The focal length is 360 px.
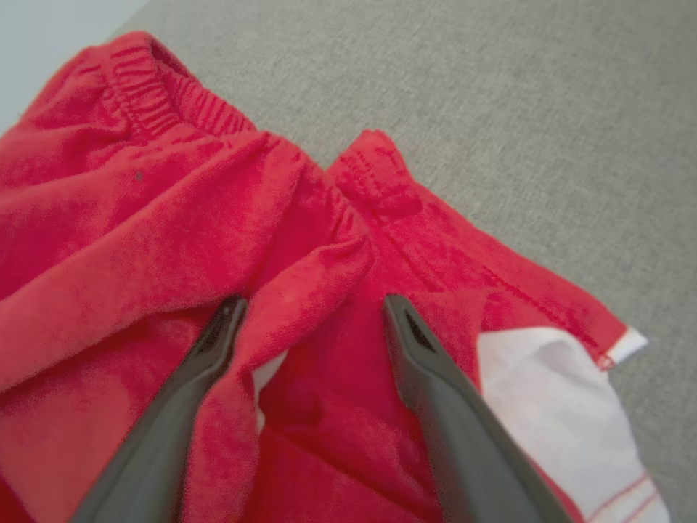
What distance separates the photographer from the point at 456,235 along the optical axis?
125mm

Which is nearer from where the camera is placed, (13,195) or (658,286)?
(13,195)

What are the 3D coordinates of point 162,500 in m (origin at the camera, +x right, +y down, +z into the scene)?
(-0.029, 0.038, 0.054)

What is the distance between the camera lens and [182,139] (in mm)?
110

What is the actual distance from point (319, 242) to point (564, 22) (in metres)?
0.17

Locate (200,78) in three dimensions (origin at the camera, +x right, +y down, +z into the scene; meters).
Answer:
(-0.085, -0.106, 0.193)

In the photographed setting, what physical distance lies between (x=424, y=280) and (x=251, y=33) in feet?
0.62

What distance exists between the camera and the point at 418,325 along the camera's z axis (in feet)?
0.29

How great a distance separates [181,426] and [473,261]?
0.308ft

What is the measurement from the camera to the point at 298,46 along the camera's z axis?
0.19 meters

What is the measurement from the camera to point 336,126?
0.528 feet

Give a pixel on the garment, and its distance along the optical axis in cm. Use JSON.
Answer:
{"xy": [97, 217], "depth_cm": 8.8}

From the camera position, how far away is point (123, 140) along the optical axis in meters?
0.11

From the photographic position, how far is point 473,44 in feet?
0.58

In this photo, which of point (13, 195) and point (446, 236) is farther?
point (446, 236)

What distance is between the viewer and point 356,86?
0.17 meters

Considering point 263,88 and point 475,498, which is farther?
point 263,88

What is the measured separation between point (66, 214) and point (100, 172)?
14 millimetres
